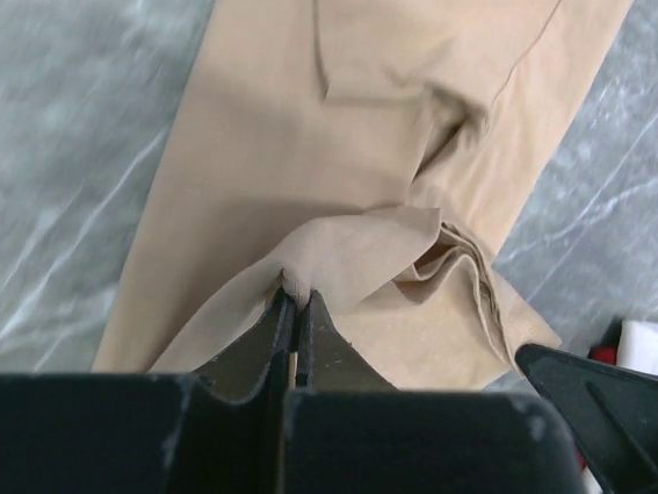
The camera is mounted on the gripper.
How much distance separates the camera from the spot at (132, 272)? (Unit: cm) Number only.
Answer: 19.5
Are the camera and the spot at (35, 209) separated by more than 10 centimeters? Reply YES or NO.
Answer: YES
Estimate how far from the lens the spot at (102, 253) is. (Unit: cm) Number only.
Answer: 18.5
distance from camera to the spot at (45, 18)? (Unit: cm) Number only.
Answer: 14.6
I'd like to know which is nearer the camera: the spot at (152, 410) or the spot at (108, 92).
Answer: spot at (152, 410)
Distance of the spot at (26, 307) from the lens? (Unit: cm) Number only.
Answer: 17.8
